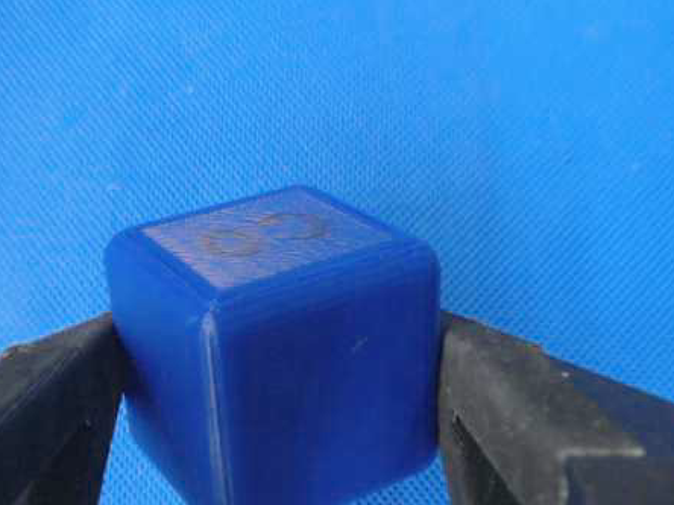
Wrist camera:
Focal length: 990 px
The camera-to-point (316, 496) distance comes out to 13.8 centimeters.
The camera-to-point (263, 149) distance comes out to 20.3 centimeters.
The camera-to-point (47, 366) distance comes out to 11.8 centimeters.
